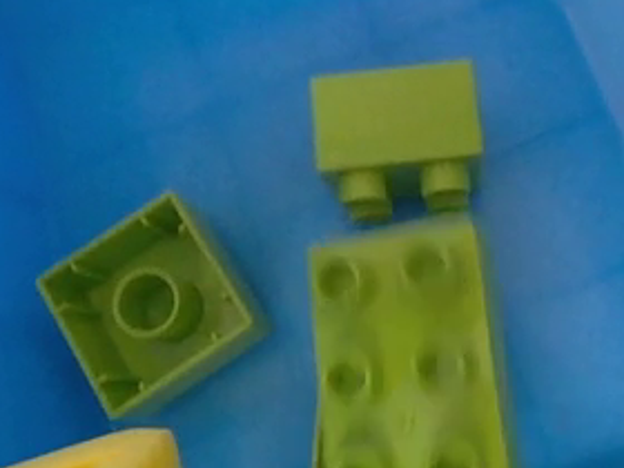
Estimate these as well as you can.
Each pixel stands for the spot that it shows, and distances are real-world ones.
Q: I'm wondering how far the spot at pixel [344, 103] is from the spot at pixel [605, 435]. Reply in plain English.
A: The real-world distance between the spot at pixel [605, 435] and the spot at pixel [344, 103] is approximately 8.6 centimetres.
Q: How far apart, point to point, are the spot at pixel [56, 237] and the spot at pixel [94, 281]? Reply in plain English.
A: The spot at pixel [56, 237] and the spot at pixel [94, 281] sit about 2.3 centimetres from each other.
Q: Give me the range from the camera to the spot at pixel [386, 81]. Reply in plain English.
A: The spot at pixel [386, 81] lies at roughly 16.7 centimetres from the camera.
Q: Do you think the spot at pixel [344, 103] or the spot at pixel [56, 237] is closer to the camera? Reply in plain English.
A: Looking at the spot at pixel [344, 103] and the spot at pixel [56, 237], what sits nearer the lens is the spot at pixel [344, 103].
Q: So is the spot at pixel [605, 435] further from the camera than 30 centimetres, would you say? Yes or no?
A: no
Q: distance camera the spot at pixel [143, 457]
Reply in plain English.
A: The photo places the spot at pixel [143, 457] at a depth of 8.7 centimetres.
